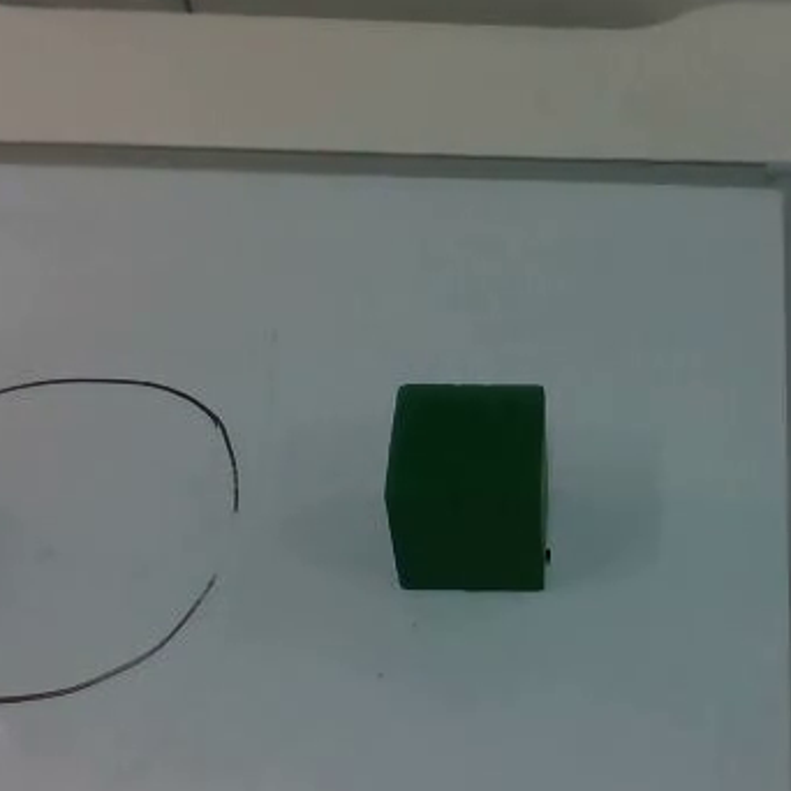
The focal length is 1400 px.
<question>To pick up the green cube at pixel column 466, row 472, how wide is it across, in inches? No need to be exact. Just the number.</question>
<answer>2</answer>
<question>What depth would a depth sensor at the camera report for the green cube at pixel column 466, row 472, in inches? No need to be exact. Just the number.</question>
<answer>17</answer>
<question>What's the distance to the circle at pixel column 33, row 533 from the camera position, in inches? No need to be exact. Just the number.</question>
<answer>19</answer>
